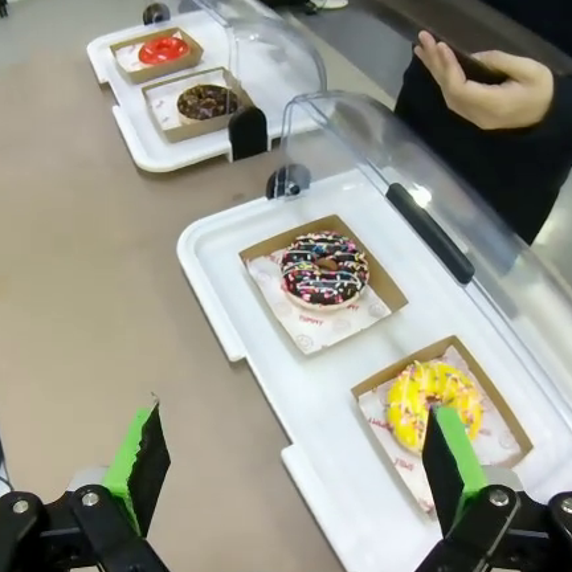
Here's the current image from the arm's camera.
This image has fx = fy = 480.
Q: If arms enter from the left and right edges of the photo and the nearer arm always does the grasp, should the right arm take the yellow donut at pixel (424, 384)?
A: Yes
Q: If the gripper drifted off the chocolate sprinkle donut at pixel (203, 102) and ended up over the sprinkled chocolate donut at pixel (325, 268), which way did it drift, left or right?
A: Right
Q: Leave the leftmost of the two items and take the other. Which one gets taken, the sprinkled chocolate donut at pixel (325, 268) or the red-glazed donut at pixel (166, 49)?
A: The sprinkled chocolate donut
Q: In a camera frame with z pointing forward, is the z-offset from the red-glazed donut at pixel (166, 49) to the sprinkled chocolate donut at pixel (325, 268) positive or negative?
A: Negative
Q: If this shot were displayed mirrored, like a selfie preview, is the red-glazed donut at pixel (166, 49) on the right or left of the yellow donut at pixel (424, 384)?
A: Right
